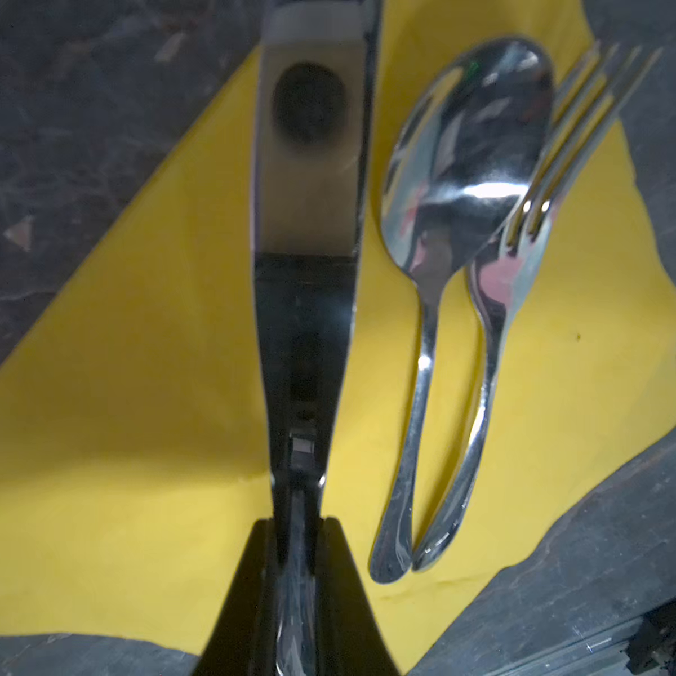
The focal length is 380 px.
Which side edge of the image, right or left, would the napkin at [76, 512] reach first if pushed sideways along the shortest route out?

left

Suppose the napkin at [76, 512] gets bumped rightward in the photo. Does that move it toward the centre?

yes

